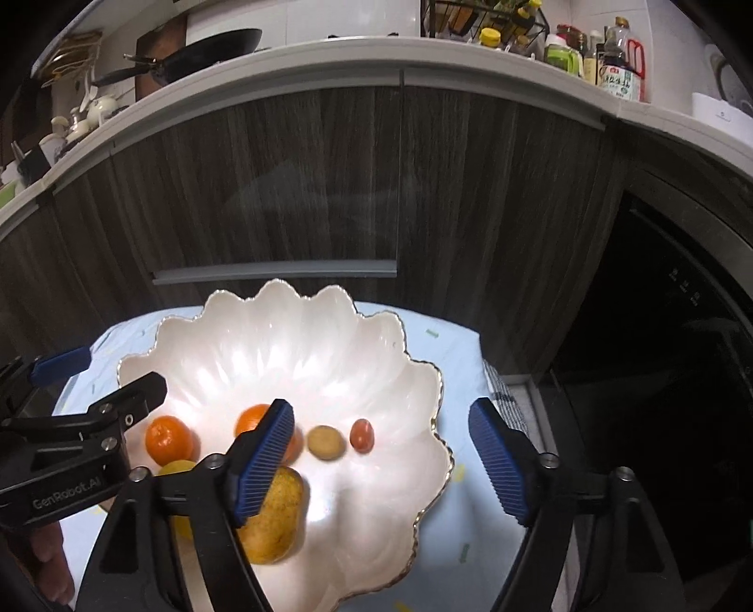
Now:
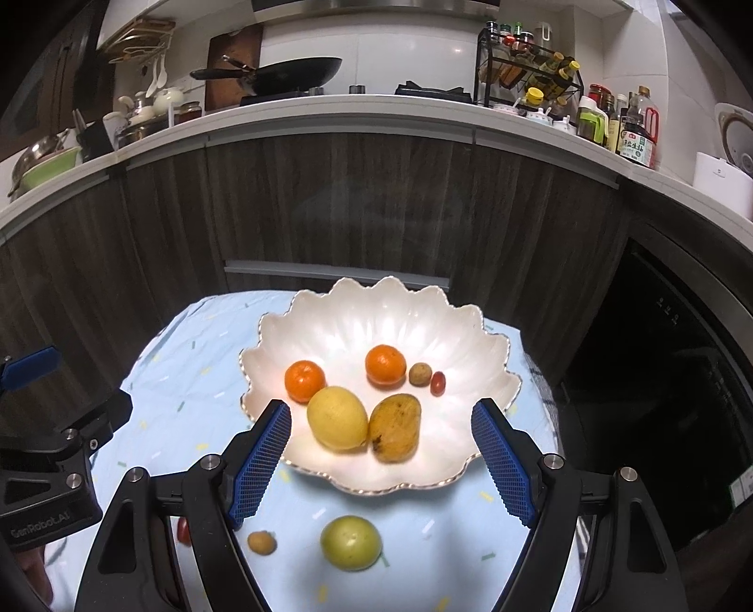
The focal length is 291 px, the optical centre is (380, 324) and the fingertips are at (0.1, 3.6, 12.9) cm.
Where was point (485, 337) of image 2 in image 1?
[407, 366]
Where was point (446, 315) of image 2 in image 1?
[354, 331]
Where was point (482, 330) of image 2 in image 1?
[406, 350]
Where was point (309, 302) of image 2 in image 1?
[179, 330]
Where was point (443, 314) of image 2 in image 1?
[349, 330]
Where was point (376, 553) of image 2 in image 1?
out of view
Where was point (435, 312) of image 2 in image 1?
[337, 328]
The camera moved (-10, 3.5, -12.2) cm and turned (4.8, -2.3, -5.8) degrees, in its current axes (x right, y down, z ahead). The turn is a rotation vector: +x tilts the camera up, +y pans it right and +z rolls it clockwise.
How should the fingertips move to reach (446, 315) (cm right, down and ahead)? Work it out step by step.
Same point in image 1: (354, 331)
Lens distortion: small
With the camera's turn undone = (354, 331) rotated by (-4.8, 2.3, 5.8) degrees = (364, 353)
Shift in x = 364 - 446 = -82 px
Pixels from centre = 364 - 380 = -16 px
Depth = (focal length * move right - pixels from centre * move ahead) / shift = (291 * (-10) - (-16) * (-12.2)) / (-82) = (-2910 - 195.2) / (-82) = -3105.2 / (-82) = 37.9 cm
Right of the camera: about 8.8 cm
Down from the camera: about -1.2 cm
From the fingertips = (right, down, depth) - fingertips = (8.8, -1.2, 37.9) - (0.1, 3.6, 12.9) = (8.7, -4.8, 25.0) cm
Would the fingertips close on that exact spot? no
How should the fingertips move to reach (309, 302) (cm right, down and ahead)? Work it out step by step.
Same point in image 1: (179, 330)
Lens distortion: too large to triangulate
Depth: about 36.7 cm
Right of the camera: about -9.2 cm
Down from the camera: about -2.9 cm
From the fingertips = (right, down, depth) - fingertips = (-9.2, -2.9, 36.7) - (0.1, 3.6, 12.9) = (-9.3, -6.5, 23.8) cm
Would the fingertips close on that exact spot? no
